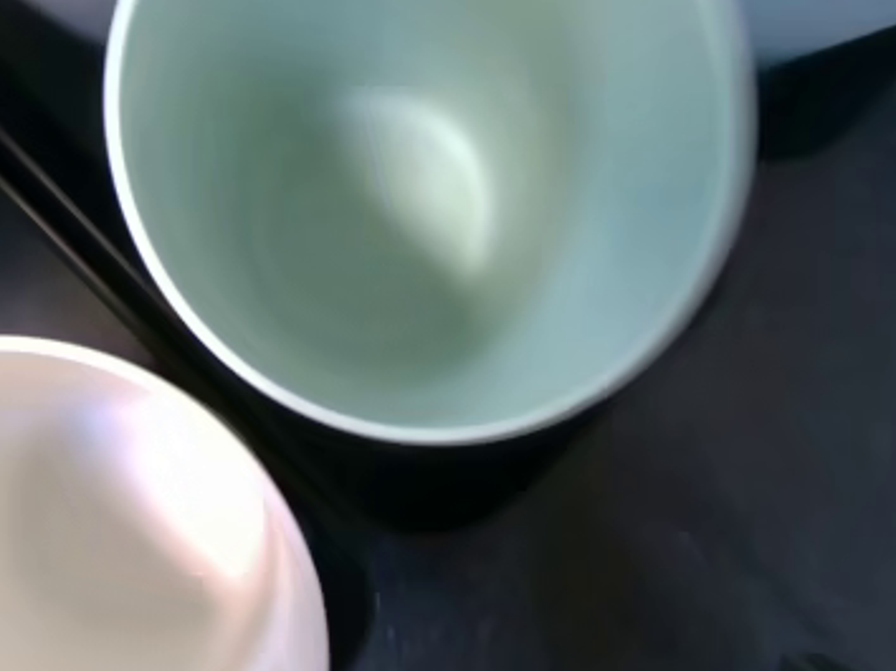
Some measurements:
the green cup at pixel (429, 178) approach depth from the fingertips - 10cm
